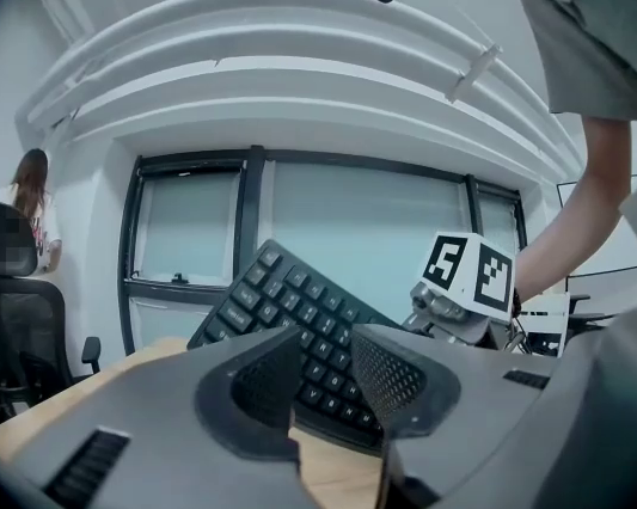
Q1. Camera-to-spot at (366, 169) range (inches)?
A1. 43.3 inches

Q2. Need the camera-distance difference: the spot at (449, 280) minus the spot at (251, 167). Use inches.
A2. -31.9 inches

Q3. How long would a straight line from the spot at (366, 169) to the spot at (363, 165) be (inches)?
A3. 1.4 inches

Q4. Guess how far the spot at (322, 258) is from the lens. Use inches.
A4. 41.5 inches

